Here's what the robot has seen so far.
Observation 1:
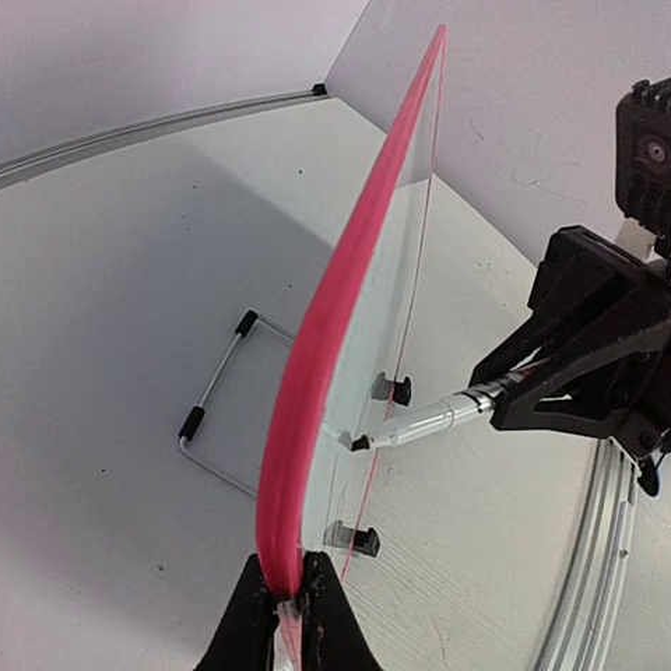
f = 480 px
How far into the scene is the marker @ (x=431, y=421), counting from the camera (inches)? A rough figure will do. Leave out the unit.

5

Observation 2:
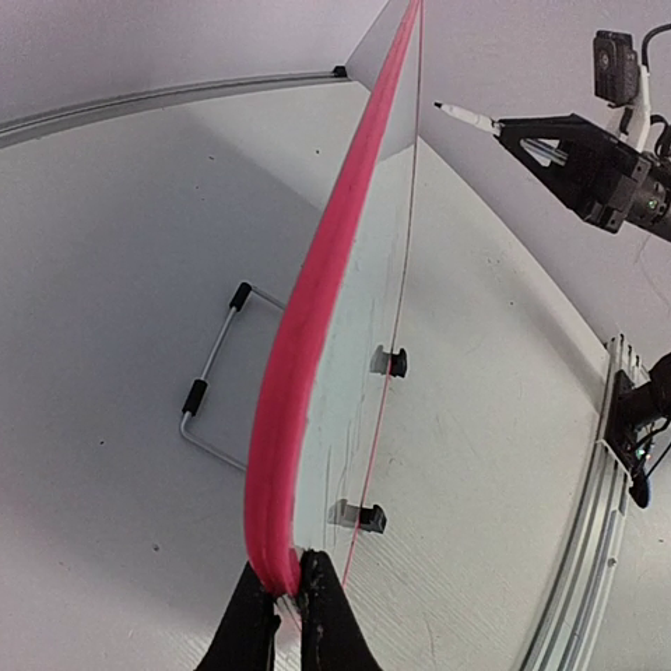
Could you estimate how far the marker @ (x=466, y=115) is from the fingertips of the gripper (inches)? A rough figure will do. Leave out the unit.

13

